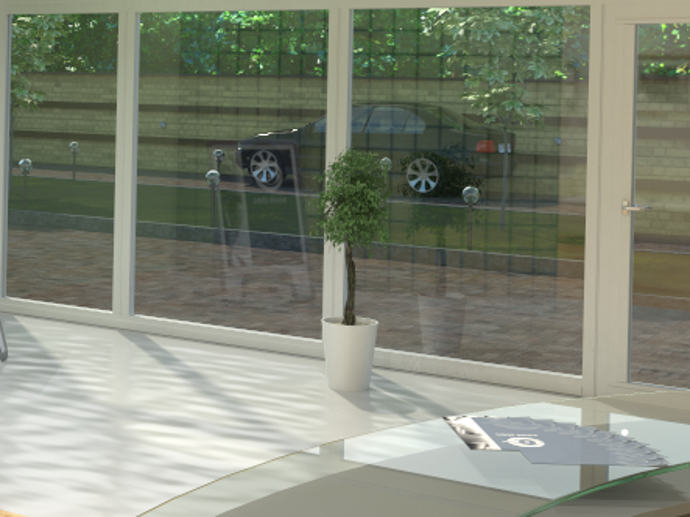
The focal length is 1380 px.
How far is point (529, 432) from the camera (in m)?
2.25
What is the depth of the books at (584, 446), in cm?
220.7
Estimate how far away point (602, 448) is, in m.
2.17
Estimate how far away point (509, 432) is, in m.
2.26
